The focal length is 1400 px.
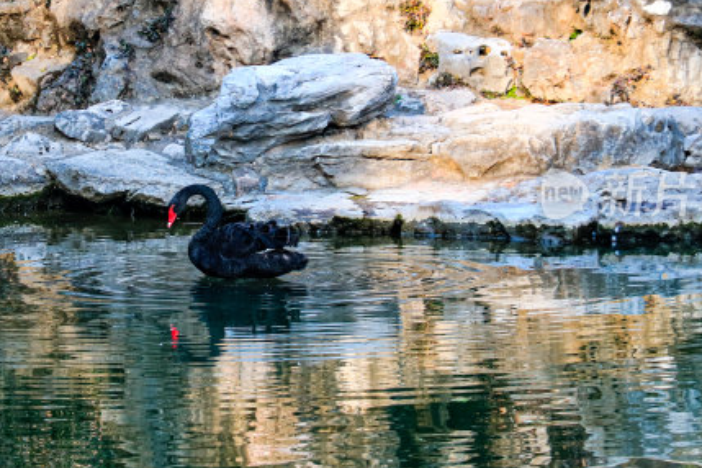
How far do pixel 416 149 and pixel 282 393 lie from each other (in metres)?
7.49

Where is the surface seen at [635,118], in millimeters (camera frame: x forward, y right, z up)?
(15504, 3099, 1263)

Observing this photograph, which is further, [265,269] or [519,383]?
[265,269]

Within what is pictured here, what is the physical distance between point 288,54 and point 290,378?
10866 mm

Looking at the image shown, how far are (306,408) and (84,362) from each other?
1.73 m

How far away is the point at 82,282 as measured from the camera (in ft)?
38.0

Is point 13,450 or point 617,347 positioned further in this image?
point 617,347

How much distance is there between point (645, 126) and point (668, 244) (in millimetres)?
2185

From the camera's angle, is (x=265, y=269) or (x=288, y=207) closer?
(x=265, y=269)

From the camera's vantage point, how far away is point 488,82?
18.4m

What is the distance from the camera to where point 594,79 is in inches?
718

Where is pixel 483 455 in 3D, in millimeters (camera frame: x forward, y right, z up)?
(7217, 670, -1126)

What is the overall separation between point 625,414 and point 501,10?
39.2 ft

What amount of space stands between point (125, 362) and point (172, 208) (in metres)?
3.66

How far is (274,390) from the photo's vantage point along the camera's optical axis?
8.49 metres

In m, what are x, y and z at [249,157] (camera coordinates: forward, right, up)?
(15.89, -1.16, 0.87)

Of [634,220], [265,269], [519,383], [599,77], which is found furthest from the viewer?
[599,77]

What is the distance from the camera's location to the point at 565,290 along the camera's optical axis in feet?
38.0

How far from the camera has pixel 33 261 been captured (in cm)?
1275

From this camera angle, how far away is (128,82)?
19412 millimetres

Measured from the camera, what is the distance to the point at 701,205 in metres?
13.9

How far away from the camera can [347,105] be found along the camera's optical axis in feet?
52.6

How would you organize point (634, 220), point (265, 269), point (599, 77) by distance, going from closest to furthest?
point (265, 269)
point (634, 220)
point (599, 77)
